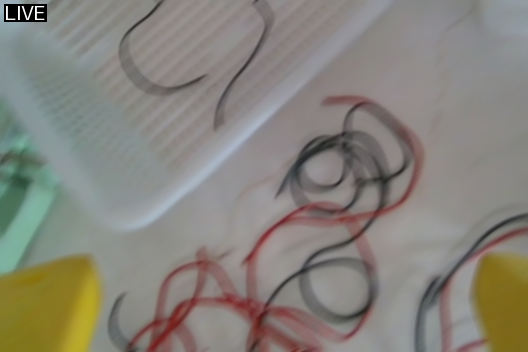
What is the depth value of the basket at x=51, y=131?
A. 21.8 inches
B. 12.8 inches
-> B
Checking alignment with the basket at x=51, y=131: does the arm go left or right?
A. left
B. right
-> A
